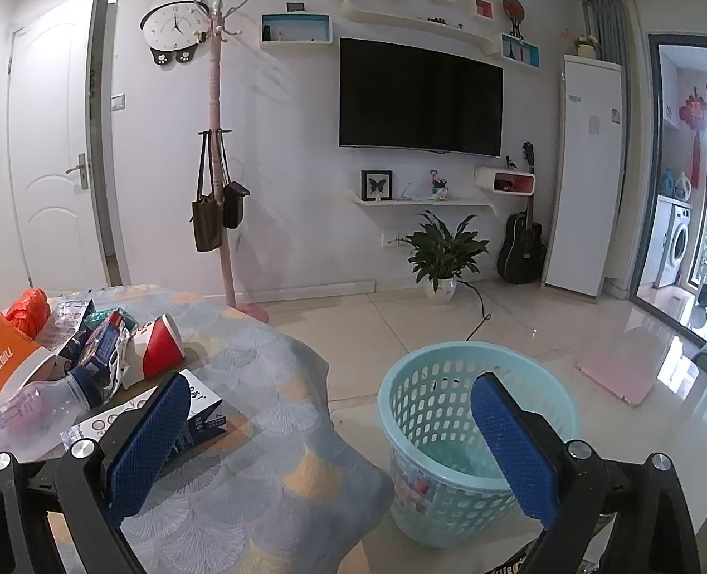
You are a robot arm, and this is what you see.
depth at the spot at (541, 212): 218.8 centimetres.
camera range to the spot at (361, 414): 66.5 centimetres.
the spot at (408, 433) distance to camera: 48.1 centimetres.
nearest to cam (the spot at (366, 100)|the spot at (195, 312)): The spot at (195, 312).
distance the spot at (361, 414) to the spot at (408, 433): 20.0 centimetres.
